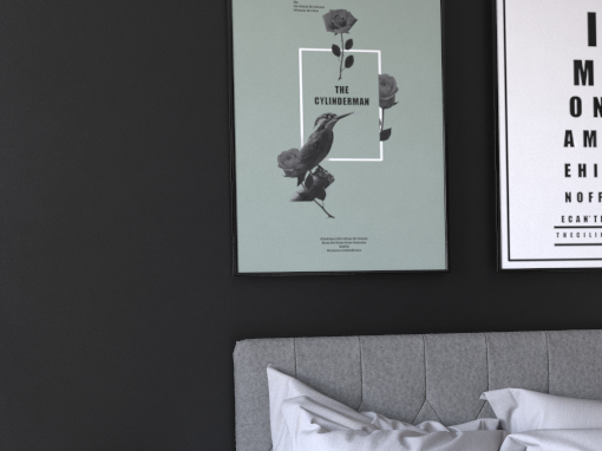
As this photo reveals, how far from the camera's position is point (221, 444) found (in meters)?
3.71

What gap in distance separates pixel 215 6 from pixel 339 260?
3.28ft

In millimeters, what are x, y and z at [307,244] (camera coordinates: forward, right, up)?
(3749, 24, -71)

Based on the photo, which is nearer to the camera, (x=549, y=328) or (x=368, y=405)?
(x=368, y=405)

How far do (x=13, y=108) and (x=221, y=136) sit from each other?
2.32 feet

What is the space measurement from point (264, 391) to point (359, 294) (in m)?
0.52

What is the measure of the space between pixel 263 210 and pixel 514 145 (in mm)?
962

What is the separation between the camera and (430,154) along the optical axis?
383 centimetres

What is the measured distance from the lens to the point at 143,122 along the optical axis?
376 centimetres

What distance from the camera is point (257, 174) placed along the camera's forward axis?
12.3 ft

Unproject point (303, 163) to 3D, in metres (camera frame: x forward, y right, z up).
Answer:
(3.77, 0.01, 0.22)

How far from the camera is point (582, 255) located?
3.88 m

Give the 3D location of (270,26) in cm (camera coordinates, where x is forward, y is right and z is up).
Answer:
(379, -10, 70)

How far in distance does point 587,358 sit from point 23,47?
2266mm

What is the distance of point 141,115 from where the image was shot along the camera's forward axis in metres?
3.76

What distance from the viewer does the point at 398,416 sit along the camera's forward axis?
142 inches

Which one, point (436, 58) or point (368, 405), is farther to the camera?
point (436, 58)

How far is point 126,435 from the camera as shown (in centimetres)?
367

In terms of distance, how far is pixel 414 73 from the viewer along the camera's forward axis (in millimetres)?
3847

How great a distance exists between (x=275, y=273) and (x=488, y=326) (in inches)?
32.5
